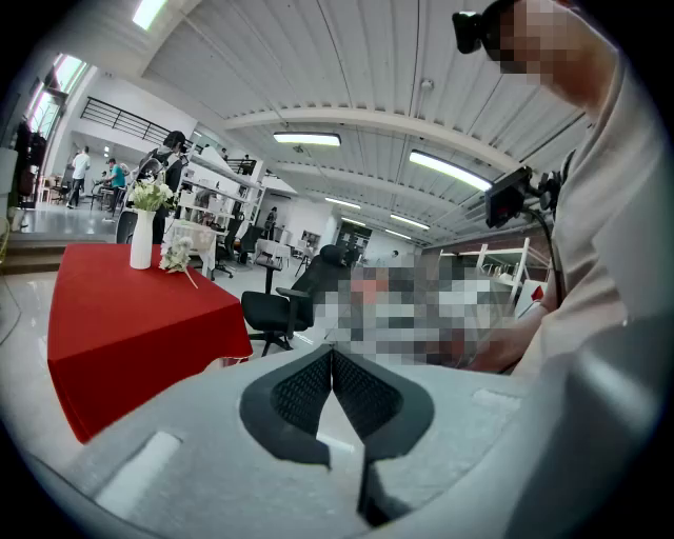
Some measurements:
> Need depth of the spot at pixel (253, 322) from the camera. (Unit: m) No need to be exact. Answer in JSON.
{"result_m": 1.0}
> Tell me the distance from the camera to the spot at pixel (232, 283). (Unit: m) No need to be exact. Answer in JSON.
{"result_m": 2.3}
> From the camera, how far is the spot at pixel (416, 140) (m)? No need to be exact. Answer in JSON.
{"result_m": 1.8}
